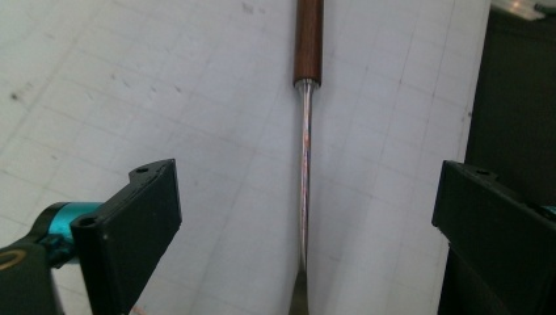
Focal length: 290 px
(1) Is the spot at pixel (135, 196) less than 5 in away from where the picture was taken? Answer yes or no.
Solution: Yes.
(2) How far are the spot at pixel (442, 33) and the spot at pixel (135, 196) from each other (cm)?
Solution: 22.3 cm.
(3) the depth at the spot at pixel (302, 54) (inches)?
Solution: 6.7 in.
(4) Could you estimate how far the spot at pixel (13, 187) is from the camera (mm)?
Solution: 148 mm.
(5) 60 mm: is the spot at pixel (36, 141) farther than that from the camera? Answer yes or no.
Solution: Yes.
